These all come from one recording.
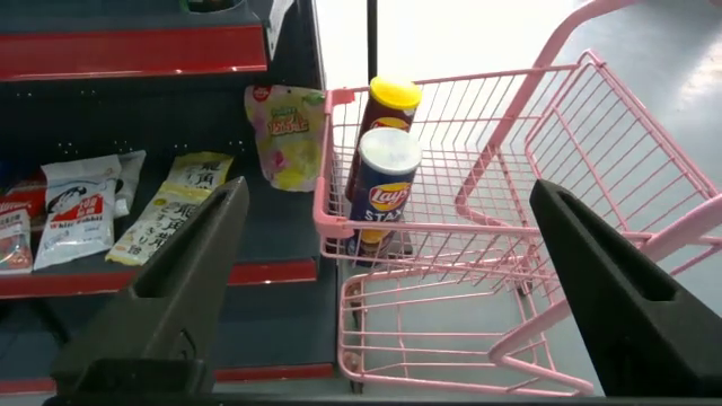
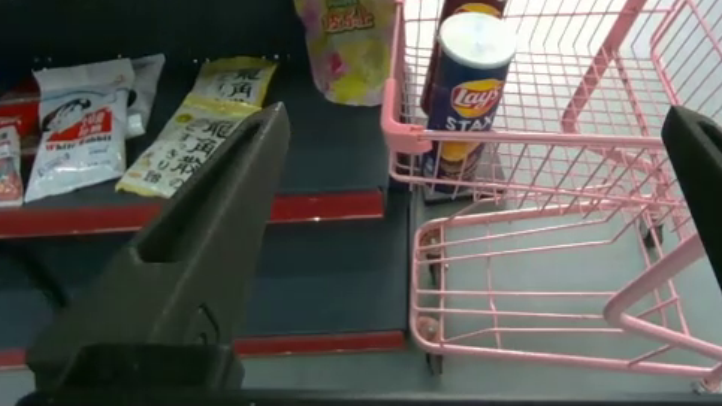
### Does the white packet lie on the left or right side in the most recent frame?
Left

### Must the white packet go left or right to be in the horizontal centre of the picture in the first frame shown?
Right

